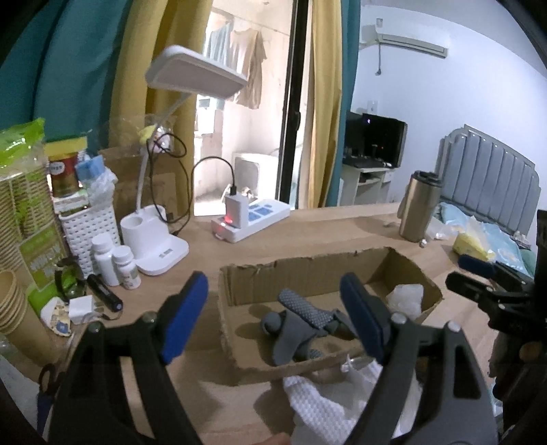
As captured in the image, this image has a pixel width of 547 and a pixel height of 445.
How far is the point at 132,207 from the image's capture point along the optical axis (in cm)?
33.9

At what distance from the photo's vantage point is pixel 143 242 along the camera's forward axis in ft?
0.96

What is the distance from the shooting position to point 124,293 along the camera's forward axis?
238 mm

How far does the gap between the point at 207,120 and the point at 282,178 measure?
4.666ft

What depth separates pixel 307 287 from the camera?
0.27 metres

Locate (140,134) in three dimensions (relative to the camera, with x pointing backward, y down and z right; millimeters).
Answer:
(-325, -170, -257)

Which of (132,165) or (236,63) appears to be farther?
(236,63)

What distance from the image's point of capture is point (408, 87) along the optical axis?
4.791ft

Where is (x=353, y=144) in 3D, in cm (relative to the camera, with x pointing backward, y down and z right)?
(-164.2, -67.0, 70.8)

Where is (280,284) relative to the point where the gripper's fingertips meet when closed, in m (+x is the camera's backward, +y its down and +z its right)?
(-0.124, 0.044, 0.011)

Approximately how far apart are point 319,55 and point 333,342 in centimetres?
113.4

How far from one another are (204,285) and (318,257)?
0.578 feet

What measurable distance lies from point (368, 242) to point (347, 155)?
1.35 meters

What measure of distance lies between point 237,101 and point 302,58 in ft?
2.24

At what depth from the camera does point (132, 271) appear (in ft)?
0.79

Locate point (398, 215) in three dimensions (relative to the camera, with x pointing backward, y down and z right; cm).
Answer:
(-48.5, -1.5, 33.7)

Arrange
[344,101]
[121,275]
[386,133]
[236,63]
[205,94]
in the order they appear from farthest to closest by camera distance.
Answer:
[386,133] > [236,63] > [344,101] > [121,275] > [205,94]

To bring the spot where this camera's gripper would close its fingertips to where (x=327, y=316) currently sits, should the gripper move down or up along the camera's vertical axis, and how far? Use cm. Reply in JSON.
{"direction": "down", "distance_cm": 7.3}

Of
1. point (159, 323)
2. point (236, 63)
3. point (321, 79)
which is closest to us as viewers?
point (159, 323)

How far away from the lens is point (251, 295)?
24.9 cm

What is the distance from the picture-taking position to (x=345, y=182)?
132.9cm

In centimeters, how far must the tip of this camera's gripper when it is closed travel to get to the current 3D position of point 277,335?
10.6

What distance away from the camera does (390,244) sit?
0.42 metres

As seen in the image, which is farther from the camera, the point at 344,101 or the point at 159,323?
the point at 344,101

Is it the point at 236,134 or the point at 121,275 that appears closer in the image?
the point at 121,275

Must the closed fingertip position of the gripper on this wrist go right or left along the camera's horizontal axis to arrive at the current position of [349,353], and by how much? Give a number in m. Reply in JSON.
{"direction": "right", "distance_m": 0.068}

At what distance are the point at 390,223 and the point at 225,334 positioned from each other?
1.714 feet
